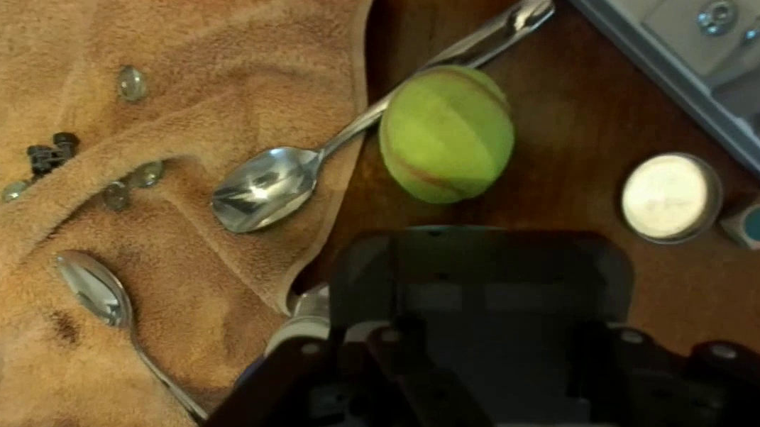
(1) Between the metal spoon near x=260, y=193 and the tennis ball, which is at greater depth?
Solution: metal spoon
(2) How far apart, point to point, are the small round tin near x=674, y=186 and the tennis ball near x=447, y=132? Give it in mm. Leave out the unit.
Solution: 124
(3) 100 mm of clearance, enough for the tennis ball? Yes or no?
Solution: Yes.
